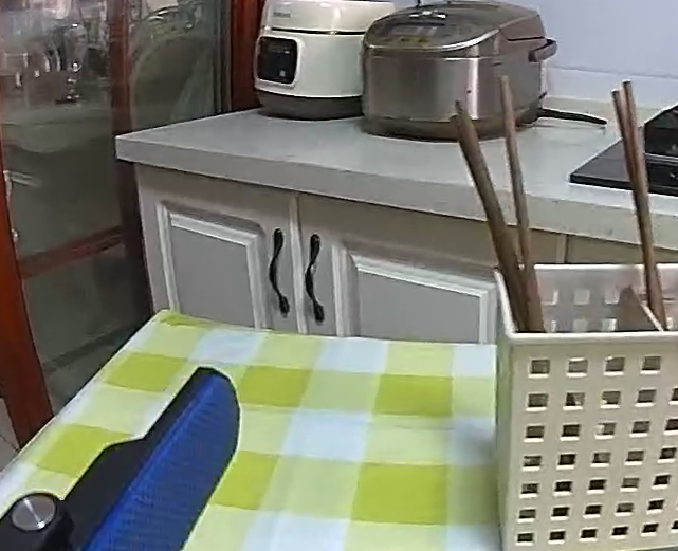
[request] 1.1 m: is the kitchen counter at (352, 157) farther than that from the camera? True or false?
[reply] False
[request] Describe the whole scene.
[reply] A surface covered with a green and white checkered cloth is in the foreground, with a cream perforated holder containing wooden sticks on the right and a blue and black gripper part at the lower left. Behind it is a light countertop with a white appliance and a silver one, above cabinets with dark curved handles. A reddish-brown wooden frame with glass panels stands on the left.
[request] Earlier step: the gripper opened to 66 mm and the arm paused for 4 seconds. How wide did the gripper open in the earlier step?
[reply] The gripper opened to 66 mm.
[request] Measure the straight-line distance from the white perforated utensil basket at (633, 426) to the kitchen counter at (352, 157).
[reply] Approximately 0.661 m
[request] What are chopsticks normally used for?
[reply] They are used for picking up food.
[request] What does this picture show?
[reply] It shows a kitchen with a checkered cloth and a perforated utensil holder in front of a counter with cooking appliances.
